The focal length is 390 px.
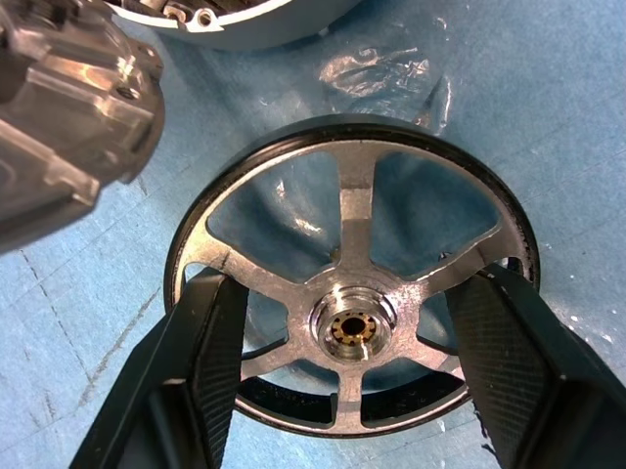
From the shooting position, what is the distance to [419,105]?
0.314ft

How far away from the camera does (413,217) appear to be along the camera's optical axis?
0.101 metres

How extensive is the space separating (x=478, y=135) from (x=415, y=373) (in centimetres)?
7.3

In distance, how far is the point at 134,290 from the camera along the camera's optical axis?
0.128m

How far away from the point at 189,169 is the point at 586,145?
10.4 cm

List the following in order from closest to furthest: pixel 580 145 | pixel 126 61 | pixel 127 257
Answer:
1. pixel 126 61
2. pixel 580 145
3. pixel 127 257

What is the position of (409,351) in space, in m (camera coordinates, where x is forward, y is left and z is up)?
(0.101, -0.025, -0.030)

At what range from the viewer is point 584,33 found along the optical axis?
0.279ft

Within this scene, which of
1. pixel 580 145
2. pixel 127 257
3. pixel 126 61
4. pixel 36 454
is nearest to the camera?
pixel 126 61

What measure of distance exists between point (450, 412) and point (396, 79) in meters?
0.094

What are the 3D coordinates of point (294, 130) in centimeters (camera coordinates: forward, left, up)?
(8.5, 0.4, 2.4)

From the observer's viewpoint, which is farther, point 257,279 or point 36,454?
point 36,454

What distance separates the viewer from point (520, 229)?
0.093 m

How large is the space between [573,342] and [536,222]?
0.039 metres

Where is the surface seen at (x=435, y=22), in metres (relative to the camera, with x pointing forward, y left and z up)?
(0.091, -0.030, 0.052)

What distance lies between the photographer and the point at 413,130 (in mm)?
84

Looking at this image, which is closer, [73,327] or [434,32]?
[434,32]

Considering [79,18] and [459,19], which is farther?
[459,19]

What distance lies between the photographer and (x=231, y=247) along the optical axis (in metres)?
0.092

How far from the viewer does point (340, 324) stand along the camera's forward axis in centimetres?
9.5

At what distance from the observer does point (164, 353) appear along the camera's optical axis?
0.065 m

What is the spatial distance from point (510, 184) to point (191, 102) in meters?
0.088

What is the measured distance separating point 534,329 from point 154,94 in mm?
75
